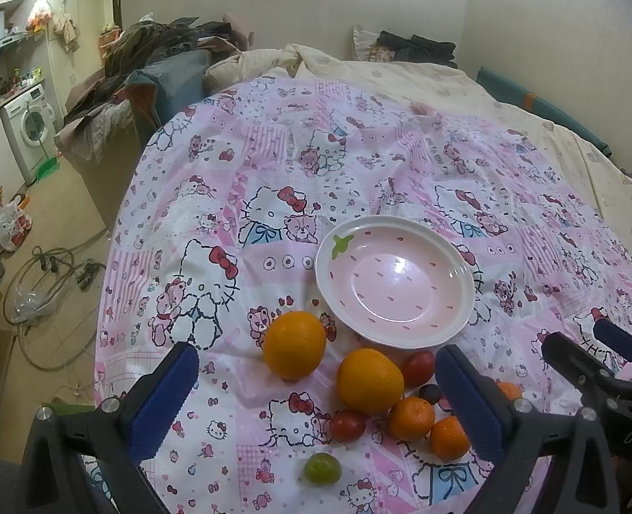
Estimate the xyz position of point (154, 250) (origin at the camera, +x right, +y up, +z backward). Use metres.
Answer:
(-0.214, 0.010, -0.325)

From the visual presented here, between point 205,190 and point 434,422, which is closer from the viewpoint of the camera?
point 434,422

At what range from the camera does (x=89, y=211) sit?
3.641 ft

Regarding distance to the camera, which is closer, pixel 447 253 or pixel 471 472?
pixel 471 472

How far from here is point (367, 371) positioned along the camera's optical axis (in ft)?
0.71

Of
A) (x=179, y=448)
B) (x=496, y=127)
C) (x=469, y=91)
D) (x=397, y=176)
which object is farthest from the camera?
(x=469, y=91)

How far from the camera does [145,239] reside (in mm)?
344

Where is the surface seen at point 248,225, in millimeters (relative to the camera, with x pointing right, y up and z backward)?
(-90, 43, -367)

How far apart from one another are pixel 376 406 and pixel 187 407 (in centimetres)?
16.4

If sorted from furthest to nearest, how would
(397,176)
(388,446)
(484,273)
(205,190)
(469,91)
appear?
(469,91)
(397,176)
(205,190)
(484,273)
(388,446)

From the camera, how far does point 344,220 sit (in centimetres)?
38.6

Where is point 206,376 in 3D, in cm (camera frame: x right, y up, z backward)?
(-10.0, -10.9, -22.5)

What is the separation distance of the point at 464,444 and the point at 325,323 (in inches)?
7.30

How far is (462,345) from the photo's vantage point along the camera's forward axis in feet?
0.89

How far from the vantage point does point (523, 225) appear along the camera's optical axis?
1.305 ft

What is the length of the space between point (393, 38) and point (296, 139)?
1.28 metres

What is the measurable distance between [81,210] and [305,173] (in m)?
1.42

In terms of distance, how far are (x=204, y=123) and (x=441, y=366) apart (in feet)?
1.71

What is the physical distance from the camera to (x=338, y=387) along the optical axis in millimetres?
225

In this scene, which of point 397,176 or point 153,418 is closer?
point 153,418

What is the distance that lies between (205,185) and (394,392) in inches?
14.93

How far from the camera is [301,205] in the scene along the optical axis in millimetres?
406

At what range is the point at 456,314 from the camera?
289 millimetres
